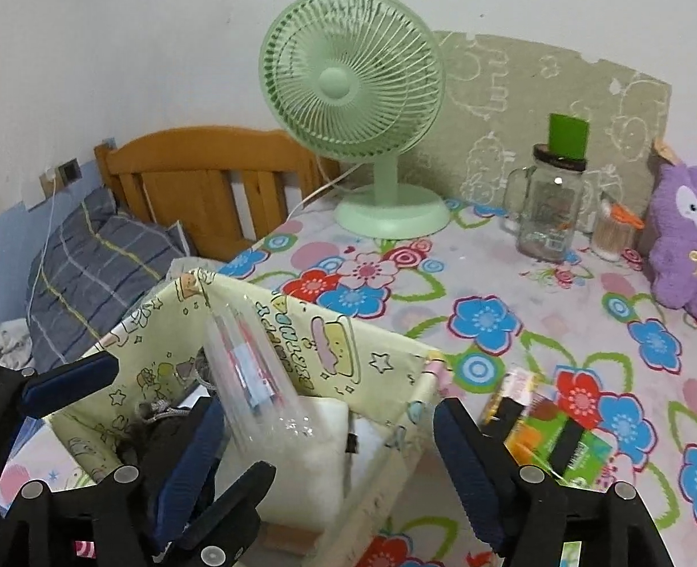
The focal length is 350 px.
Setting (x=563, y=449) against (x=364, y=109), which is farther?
(x=364, y=109)

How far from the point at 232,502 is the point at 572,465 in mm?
212

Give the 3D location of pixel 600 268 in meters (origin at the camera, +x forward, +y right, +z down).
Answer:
(0.393, 0.346, -0.027)

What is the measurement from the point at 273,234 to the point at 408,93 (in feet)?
0.91

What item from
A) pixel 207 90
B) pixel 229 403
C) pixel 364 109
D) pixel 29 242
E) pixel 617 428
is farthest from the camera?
pixel 29 242

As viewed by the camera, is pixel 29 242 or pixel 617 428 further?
pixel 29 242

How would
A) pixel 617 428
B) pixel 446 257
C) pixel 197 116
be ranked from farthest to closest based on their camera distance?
pixel 197 116, pixel 446 257, pixel 617 428

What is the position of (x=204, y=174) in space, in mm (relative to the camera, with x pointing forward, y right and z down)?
(791, -351, -276)

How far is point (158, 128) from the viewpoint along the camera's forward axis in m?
0.82

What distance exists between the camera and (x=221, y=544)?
0.07 meters

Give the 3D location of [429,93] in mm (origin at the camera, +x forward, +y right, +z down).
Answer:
(323, 86, -199)

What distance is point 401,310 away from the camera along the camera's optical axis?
35.0cm

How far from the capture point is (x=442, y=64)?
0.30 meters

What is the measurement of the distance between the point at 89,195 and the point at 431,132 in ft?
3.78

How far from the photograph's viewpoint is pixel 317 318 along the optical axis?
20.5cm

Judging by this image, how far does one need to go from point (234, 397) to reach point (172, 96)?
0.86 meters

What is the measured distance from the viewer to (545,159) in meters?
0.35

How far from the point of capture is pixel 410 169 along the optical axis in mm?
589

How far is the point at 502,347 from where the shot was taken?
0.30m

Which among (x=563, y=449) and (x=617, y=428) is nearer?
(x=563, y=449)

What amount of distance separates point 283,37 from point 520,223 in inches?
14.37

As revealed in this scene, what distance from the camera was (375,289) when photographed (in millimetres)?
382

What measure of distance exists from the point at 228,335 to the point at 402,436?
0.410 feet
